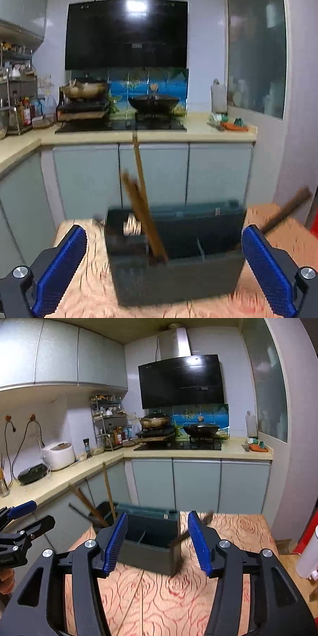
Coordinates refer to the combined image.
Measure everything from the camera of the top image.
Give me the depth of the dark bin near (180, 272). (Unit: cm) Return JSON.
Answer: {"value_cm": 28}
Measure the dark bin near (180, 272) to the leaning chopsticks near (144, 204), straight line. (Unit: cm) Return JSON.
Answer: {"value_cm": 14}
please estimate depth for the surface at (118, 164)
(Unit: cm) Return JSON.
Answer: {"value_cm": 114}
Distance of the surface at (242, 150) from the lens? (Unit: cm) Return JSON.
Answer: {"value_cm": 117}
what depth is the surface at (43, 130) at
(Unit: cm) Return JSON.
Answer: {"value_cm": 126}
The surface at (105, 103) farther than the leaning chopsticks near (144, 204) by? (Unit: cm) Return JSON.
Answer: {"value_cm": 106}
Check whether the surface at (176, 306) lies at a greater depth than the surface at (154, 17). Return JSON.
Answer: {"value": false}
What distance separates the surface at (226, 163) from the camera? (Unit: cm) Return JSON.
Answer: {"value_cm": 119}
